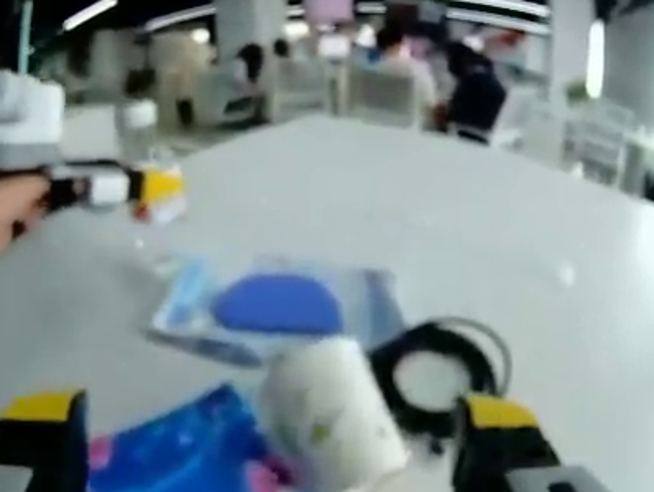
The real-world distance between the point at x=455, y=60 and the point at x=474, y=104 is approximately 320 millimetres.
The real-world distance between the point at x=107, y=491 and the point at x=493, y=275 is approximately 414 millimetres.
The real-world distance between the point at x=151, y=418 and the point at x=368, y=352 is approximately 172 millimetres.
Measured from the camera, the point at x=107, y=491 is 138 millimetres away.
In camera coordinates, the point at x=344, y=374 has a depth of 180 millimetres.
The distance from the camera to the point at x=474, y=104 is 1864 millimetres.
